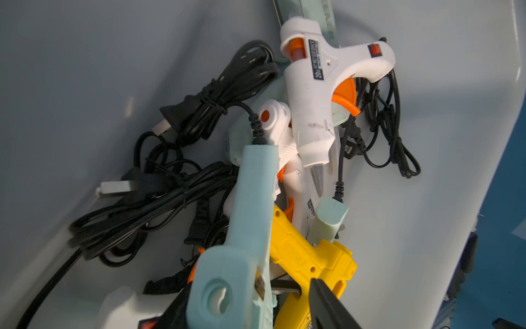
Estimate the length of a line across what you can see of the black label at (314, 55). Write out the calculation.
Real size ≈ 3.0 cm
Edge pixels: (312, 39), (319, 79)
Size in pixels = √((319 − 312)² + (79 − 39)²) = 41 px
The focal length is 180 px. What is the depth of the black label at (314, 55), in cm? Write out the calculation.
Depth = focal length × real size / size in pixels = 180 × 3.0 / 41 = 13.2 cm
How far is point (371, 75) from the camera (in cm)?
16.2
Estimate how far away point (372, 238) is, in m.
0.218
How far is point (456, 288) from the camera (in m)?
0.497
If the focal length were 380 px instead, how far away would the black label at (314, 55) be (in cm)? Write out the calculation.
Depth = focal length × real size / size in pixels = 380 × 3.0 / 41 = 27.8 cm
